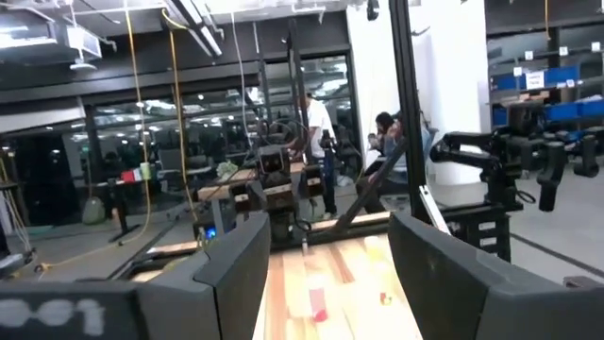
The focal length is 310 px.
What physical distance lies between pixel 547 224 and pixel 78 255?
4.880m

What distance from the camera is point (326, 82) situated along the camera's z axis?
4004 millimetres

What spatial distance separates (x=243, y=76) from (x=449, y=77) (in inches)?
103.21

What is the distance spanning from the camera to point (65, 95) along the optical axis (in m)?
3.841

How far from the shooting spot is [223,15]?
3514 millimetres

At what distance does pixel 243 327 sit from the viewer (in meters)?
0.078

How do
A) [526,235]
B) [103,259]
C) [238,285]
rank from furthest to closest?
[103,259] > [526,235] > [238,285]

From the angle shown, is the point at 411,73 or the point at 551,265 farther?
the point at 551,265

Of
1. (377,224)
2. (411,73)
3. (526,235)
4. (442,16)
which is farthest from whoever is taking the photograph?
(442,16)

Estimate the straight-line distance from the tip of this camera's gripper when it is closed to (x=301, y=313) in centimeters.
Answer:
43.5

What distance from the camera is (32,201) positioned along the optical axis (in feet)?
13.263

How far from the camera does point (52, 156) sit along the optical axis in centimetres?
399.9

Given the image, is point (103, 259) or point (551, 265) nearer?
point (551, 265)

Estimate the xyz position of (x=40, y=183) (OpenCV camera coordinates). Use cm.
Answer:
(-352.5, 13.7, 402.7)

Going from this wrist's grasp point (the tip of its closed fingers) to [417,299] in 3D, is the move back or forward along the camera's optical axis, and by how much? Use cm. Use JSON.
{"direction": "back", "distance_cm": 2.5}

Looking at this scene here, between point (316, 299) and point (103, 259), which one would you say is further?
point (103, 259)

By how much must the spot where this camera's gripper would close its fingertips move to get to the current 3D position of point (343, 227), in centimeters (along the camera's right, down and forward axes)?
(9.3, 12.1, 69.0)

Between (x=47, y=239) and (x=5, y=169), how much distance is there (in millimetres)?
1041

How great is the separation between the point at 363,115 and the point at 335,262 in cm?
338.6

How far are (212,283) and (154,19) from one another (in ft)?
14.027

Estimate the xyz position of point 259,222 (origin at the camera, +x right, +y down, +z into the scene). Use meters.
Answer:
(-0.014, 0.015, 0.097)

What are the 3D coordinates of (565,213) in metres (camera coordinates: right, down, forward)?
(2.658, 0.412, 3.074)

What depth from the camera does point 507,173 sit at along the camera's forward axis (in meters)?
0.796

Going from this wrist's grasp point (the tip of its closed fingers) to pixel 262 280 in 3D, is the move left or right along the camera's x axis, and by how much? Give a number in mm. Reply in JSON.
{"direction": "left", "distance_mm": 23}

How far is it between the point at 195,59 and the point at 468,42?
3.458 m

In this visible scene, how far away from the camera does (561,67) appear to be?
405.5 centimetres

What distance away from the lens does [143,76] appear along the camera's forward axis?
3.847m
